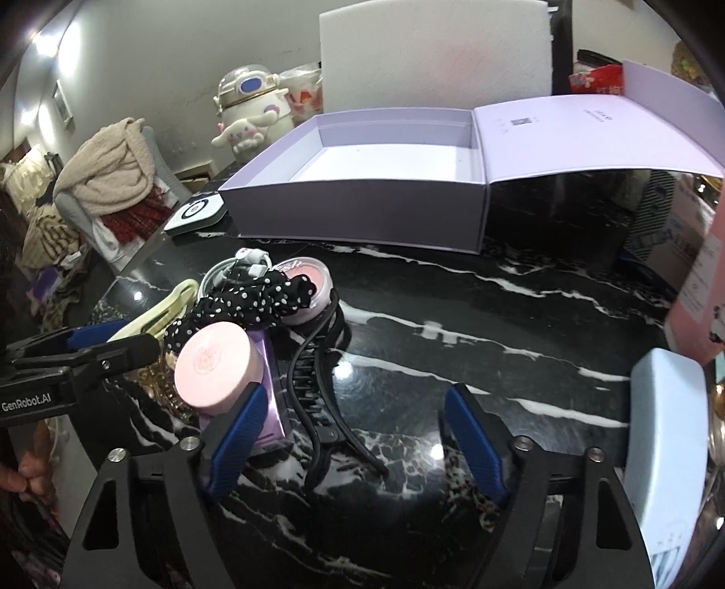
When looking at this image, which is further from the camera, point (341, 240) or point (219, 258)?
point (219, 258)

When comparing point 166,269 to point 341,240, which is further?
point 166,269

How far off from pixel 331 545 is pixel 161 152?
134.6 centimetres

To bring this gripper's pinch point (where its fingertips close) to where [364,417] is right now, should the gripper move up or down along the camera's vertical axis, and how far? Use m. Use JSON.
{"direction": "down", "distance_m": 0.019}

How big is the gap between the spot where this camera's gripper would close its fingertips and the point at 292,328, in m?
0.07

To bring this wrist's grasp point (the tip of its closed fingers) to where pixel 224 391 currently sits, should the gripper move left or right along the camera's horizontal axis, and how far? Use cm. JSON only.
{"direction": "left", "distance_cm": 6.2}

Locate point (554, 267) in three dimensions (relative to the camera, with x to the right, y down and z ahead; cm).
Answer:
(14.7, -3.2, 17.0)

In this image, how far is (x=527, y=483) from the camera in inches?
2.05

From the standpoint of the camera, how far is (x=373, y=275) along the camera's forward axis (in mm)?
193

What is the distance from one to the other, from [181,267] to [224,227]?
0.07 meters

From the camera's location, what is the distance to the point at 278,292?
0.503 ft

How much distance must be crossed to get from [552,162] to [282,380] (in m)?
0.21

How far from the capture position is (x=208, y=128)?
0.70m

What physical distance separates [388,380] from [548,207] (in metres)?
0.23

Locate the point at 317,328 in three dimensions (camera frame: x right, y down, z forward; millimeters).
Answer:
(-21, 10, 148)

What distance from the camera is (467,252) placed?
0.19 m

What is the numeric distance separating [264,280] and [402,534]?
15.4 cm

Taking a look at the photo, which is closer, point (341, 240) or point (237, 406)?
point (237, 406)

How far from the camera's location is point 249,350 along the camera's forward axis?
128 mm

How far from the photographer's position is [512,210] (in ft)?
0.70

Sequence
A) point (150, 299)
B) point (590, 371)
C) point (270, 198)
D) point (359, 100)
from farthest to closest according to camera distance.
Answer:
point (359, 100)
point (150, 299)
point (270, 198)
point (590, 371)

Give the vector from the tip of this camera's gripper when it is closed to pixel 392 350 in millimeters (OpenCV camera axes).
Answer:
(19, -13, 27)

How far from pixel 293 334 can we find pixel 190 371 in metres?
0.07

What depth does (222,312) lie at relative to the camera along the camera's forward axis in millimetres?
146

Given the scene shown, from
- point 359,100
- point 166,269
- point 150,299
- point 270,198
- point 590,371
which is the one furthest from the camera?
point 359,100

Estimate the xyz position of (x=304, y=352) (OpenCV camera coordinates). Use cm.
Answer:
(-2.8, 2.2, 14.5)

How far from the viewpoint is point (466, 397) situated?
0.10 meters
